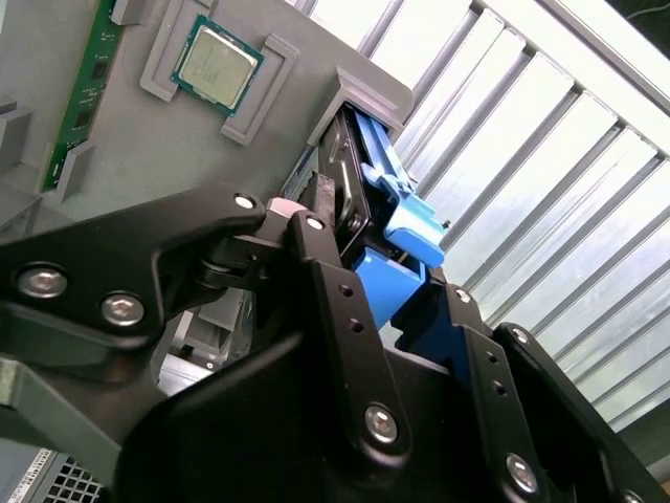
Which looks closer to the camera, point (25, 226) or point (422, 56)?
point (422, 56)

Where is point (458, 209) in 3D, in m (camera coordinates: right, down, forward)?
(0.085, -0.027, 0.283)

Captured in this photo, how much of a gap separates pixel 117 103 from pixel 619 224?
0.339m

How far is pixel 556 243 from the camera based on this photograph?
300 mm

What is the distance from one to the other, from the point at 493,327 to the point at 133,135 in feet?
0.978

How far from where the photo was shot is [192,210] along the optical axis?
9.6cm

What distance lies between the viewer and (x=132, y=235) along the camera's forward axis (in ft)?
0.260

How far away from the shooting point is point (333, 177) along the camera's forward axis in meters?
0.163

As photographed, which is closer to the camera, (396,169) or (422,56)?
(396,169)

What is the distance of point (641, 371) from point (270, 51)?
408mm

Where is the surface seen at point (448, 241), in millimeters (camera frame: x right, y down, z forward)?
(82, -5, 297)

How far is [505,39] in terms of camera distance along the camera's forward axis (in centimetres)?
23.0

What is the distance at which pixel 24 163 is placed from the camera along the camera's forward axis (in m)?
0.252

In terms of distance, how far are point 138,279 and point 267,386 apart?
0.093 ft

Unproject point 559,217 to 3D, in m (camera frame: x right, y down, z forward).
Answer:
(0.159, -0.022, 0.289)

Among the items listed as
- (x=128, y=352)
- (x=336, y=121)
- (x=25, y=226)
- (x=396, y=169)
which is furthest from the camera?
(x=25, y=226)

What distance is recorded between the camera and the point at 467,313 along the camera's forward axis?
0.380 ft

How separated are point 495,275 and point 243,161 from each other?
20.1cm

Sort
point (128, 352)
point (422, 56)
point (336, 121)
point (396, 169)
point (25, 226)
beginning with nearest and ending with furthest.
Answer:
point (128, 352) → point (396, 169) → point (336, 121) → point (422, 56) → point (25, 226)

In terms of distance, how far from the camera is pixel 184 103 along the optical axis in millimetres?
236

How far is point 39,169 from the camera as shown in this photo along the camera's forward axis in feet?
0.837

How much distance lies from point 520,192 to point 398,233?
20.8 centimetres

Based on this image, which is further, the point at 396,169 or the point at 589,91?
the point at 589,91
